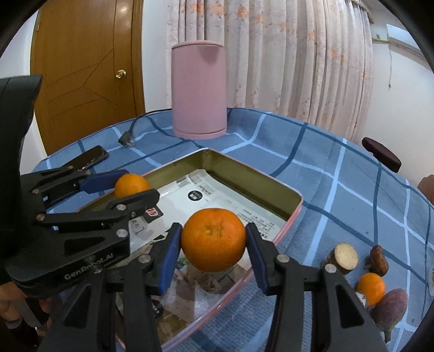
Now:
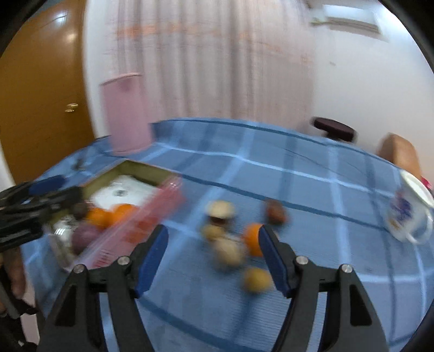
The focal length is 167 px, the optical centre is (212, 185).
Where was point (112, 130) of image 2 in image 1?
[177, 105]
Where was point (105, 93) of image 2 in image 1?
[176, 59]
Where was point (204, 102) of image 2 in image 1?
[265, 96]
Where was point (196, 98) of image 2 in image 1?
[258, 90]
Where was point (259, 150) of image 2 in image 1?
[349, 174]
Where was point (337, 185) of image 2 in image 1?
[406, 231]
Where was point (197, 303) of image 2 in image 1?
out of view
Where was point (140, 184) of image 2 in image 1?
[222, 187]
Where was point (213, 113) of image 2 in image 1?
[273, 110]
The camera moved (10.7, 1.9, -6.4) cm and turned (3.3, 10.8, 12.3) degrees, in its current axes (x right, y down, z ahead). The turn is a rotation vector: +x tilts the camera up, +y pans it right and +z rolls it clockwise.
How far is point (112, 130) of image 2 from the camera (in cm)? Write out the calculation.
In image 1: (177, 105)
Lens distortion: too large to triangulate
Estimated depth ≈ 38.3 cm
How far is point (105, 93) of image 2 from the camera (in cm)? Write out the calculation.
In image 1: (176, 59)
Lens distortion: too large to triangulate
Estimated depth ≈ 31.9 cm
